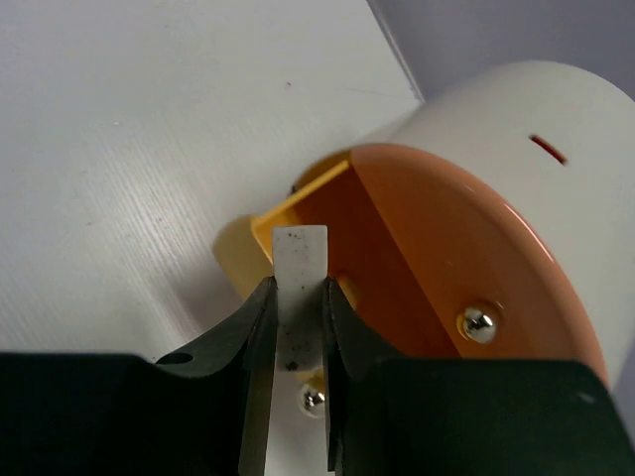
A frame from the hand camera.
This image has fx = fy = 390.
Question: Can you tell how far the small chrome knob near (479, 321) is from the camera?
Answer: 19.9 centimeters

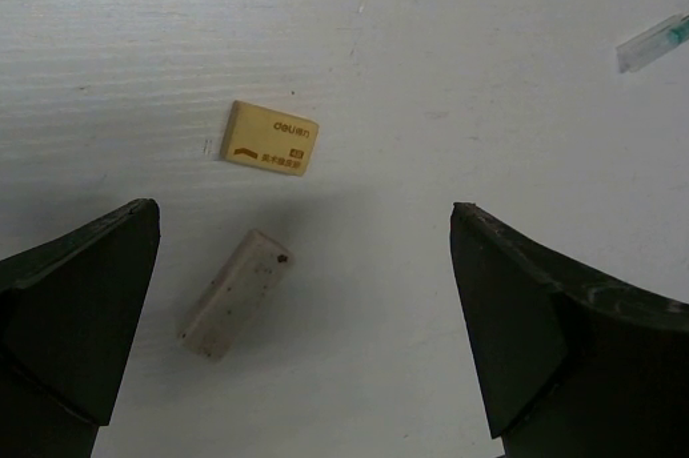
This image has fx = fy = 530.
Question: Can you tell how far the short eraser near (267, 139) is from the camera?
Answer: 19.8 centimeters

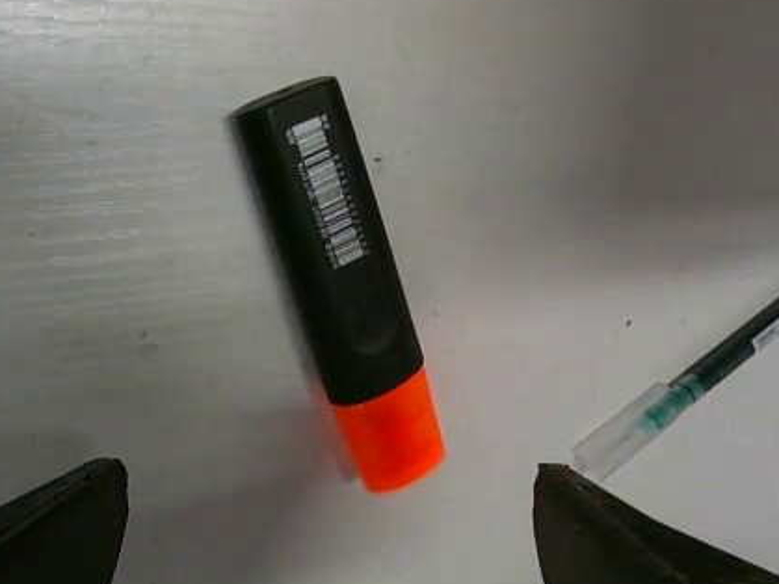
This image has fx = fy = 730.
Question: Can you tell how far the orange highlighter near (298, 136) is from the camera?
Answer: 15.1 centimeters

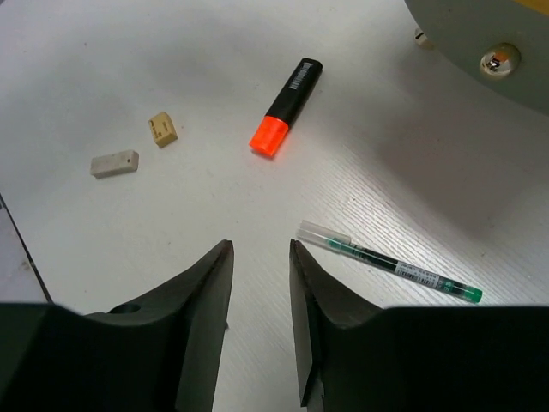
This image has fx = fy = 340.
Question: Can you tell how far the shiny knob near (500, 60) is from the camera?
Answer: 21.6 centimeters

